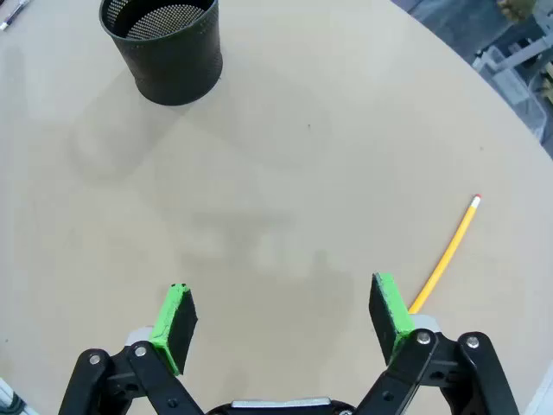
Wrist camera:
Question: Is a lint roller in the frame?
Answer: Nope

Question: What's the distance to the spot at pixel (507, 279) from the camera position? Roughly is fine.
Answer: ~11 inches

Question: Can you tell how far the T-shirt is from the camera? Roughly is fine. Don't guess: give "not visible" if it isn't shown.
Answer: not visible

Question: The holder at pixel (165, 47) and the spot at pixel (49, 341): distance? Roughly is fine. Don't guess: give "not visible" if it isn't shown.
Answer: ~10 inches

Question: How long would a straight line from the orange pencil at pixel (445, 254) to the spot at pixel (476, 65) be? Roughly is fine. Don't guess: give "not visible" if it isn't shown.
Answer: ~68 inches

